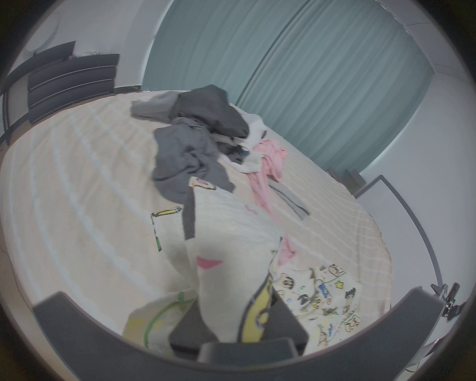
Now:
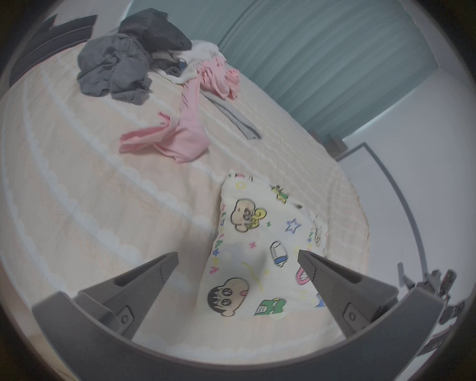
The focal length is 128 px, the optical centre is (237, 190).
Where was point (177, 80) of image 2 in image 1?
[241, 168]
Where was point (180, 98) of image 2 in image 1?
[252, 194]
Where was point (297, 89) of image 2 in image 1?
[316, 133]
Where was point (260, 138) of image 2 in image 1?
[309, 214]
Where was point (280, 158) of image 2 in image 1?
[323, 227]
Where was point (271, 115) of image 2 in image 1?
[305, 175]
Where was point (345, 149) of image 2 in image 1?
[363, 184]
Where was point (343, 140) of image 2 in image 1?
[361, 174]
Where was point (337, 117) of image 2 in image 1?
[353, 153]
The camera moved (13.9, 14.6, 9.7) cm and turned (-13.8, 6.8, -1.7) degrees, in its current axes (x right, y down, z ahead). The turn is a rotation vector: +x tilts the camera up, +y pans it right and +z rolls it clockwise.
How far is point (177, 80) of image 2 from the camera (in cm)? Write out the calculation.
Same point in image 1: (241, 168)
Lens distortion: too large to triangulate
Depth by eye ≈ 26.3 cm
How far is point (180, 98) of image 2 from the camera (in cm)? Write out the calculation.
Same point in image 1: (252, 194)
Lens distortion: too large to triangulate
Depth by eye ≈ 25.0 cm
